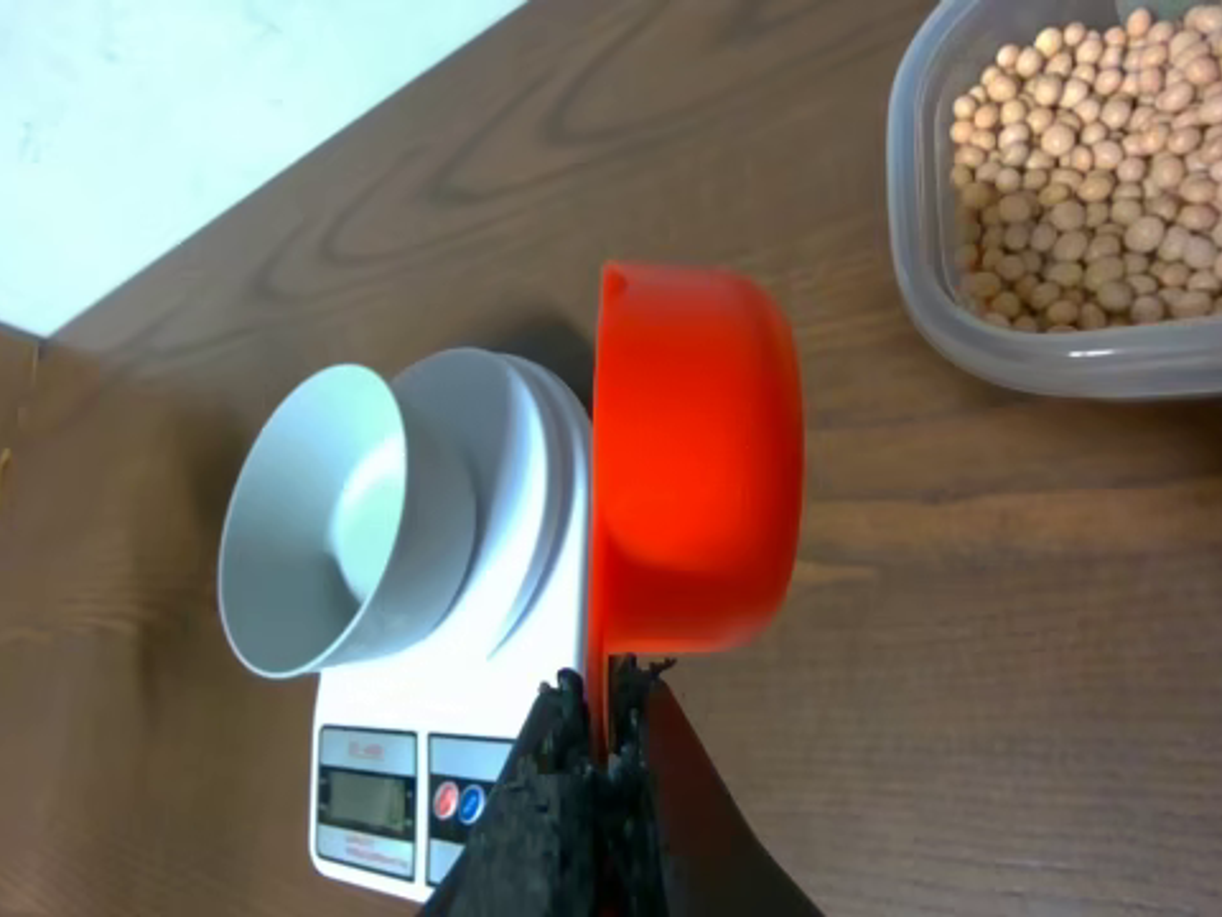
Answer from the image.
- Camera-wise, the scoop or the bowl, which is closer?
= scoop
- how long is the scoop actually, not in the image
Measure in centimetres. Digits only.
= 4.7
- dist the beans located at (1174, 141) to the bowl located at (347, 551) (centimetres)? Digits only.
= 31.4
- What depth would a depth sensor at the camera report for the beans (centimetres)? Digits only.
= 18.3
